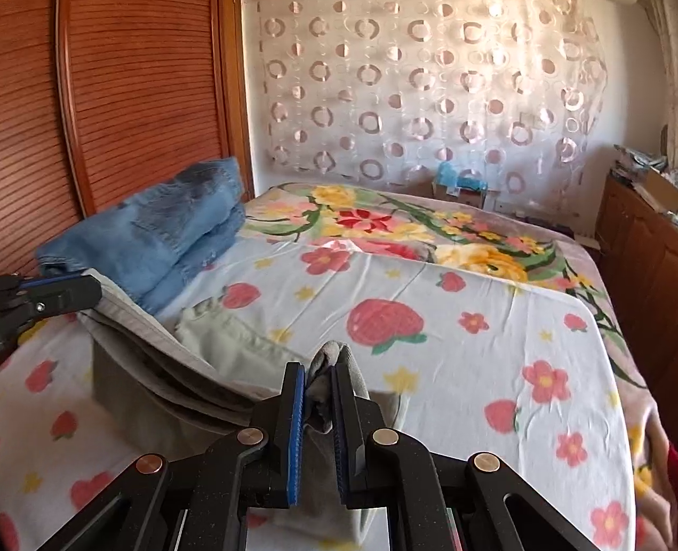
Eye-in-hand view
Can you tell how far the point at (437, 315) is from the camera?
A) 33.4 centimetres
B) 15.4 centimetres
A
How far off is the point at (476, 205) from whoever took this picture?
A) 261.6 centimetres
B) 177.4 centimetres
B
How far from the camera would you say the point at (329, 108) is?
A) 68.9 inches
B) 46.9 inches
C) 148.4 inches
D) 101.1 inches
A
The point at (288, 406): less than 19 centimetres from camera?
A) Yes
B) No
A
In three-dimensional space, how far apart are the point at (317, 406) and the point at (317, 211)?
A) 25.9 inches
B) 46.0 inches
B
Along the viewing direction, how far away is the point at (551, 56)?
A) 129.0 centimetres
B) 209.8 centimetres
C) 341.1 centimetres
A
